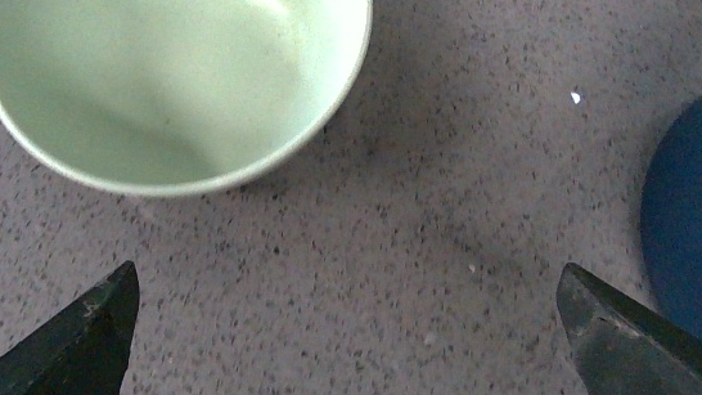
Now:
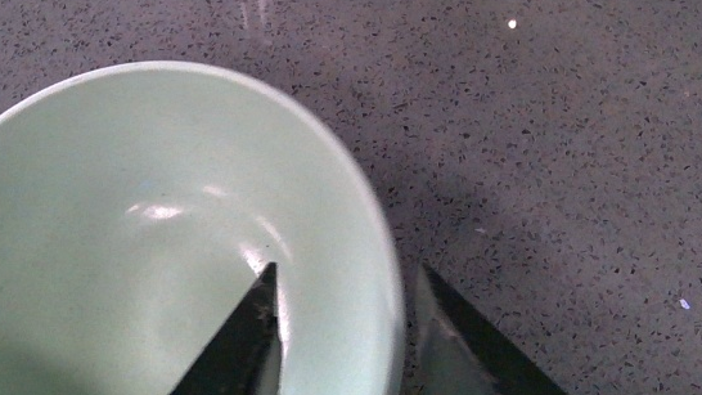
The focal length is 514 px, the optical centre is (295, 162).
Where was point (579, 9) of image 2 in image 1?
out of view
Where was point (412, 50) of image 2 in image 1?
out of view
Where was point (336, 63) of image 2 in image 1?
out of view
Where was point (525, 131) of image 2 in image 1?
out of view
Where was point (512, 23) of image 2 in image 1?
out of view
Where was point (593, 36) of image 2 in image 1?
out of view
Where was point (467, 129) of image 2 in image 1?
out of view
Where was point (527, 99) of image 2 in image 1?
out of view
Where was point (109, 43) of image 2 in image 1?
out of view
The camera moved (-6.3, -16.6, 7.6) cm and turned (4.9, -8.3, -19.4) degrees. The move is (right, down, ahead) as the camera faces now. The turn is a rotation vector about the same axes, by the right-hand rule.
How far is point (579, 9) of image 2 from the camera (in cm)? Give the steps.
In image 1: out of view, so can't triangulate
Depth ≈ 24.2 cm
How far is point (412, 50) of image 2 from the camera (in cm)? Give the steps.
In image 1: out of view, so can't triangulate
Depth ≈ 23.7 cm
